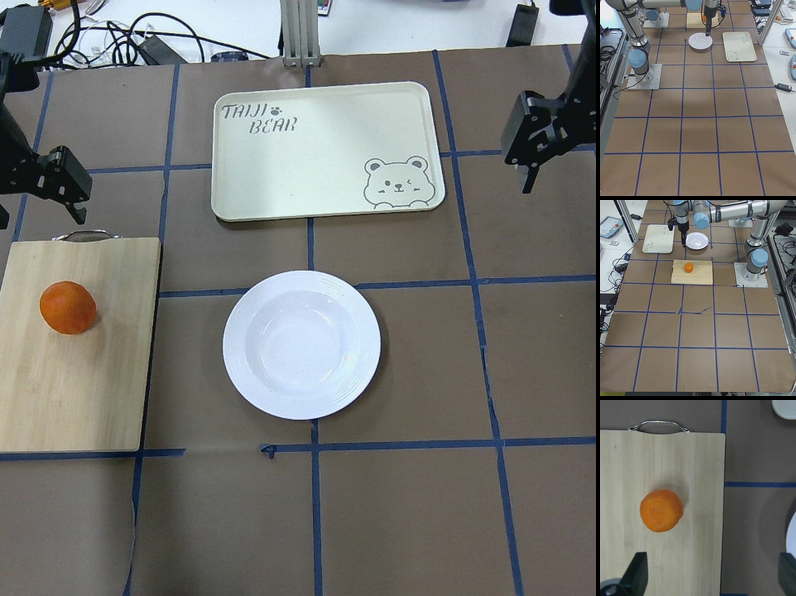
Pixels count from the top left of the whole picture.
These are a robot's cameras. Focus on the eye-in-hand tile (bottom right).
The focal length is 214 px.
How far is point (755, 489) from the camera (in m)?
0.412
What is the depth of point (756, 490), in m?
0.413
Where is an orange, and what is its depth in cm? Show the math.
Position in the image: (661, 510)
Opposite edges: (645, 524), (677, 496)
Apparent size = √((677 - 645)² + (524 - 496)²) = 43 px
Physical size ≈ 7.2 cm
Depth = focal length · physical size / apparent size = 214 · 7.2 / 43 = 35.8 cm
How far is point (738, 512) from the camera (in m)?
0.420
